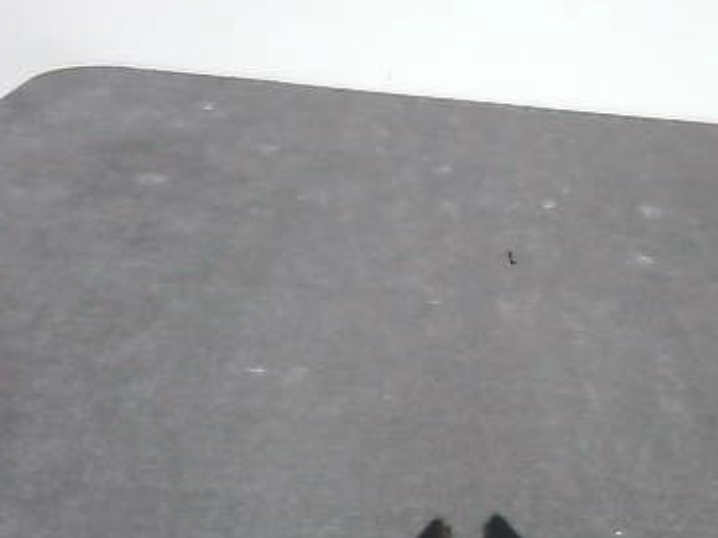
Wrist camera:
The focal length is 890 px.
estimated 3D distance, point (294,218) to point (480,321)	0.14 m
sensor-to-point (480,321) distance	0.42 m
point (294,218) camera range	0.51 m
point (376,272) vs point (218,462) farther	point (376,272)
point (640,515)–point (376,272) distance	0.20 m
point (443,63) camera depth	0.71 m
